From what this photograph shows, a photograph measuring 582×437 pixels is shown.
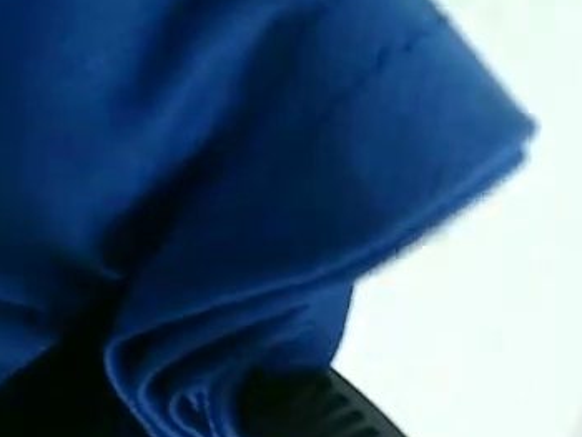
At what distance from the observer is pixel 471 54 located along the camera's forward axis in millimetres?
96

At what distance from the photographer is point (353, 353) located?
138 mm

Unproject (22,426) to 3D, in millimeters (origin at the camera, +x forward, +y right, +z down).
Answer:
(95, -35, 27)

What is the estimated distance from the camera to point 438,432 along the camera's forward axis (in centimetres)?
15.2

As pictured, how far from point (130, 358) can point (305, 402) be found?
0.086 feet

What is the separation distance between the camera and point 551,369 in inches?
5.46

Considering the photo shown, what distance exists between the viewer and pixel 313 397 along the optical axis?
108mm

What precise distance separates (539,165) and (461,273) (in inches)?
0.89

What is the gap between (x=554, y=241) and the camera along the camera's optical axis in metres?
0.120

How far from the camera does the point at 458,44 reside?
0.311 ft

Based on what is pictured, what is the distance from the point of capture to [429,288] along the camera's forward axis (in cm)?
12.8

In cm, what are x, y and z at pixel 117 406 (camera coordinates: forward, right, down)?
(10.7, -2.5, 2.7)

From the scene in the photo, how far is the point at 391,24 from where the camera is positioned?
93 millimetres

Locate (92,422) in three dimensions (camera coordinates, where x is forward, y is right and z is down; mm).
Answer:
(98, -26, 27)
